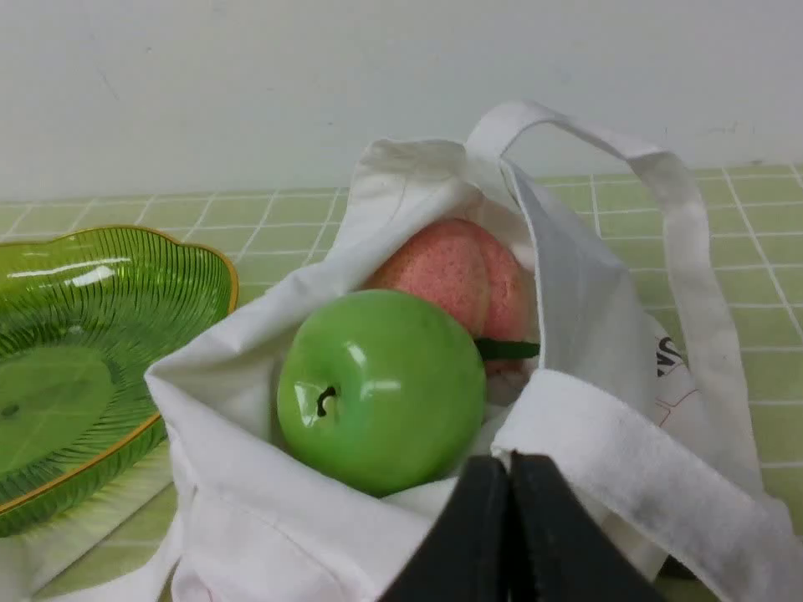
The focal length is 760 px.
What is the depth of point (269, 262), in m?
0.499
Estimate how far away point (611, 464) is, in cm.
19.7
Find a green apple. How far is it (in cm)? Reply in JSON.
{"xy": [384, 374], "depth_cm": 27.6}
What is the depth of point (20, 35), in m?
0.520
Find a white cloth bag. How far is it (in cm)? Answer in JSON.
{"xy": [279, 536], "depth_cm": 24.1}
